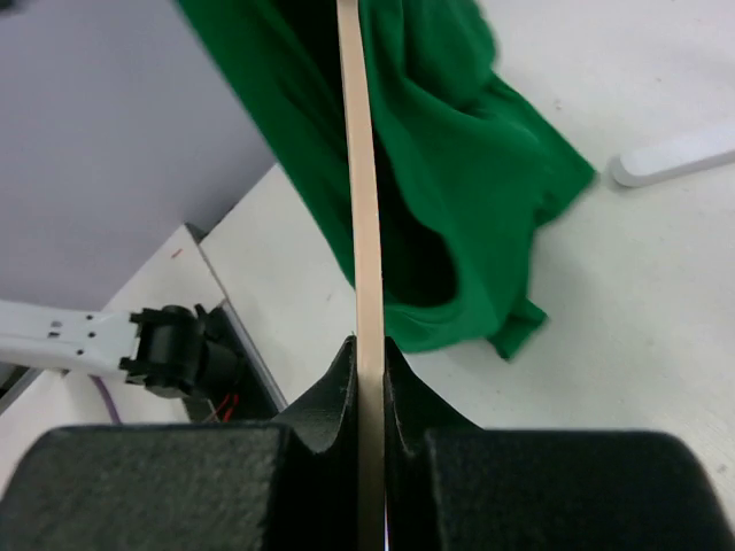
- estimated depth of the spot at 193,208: 73.0 centimeters
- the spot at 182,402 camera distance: 59.6 centimeters
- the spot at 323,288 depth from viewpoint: 56.6 centimeters
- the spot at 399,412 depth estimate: 8.6 centimeters
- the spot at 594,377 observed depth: 38.9 centimeters
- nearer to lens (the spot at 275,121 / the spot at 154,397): The spot at 275,121
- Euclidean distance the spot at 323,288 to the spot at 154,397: 29.1 centimeters
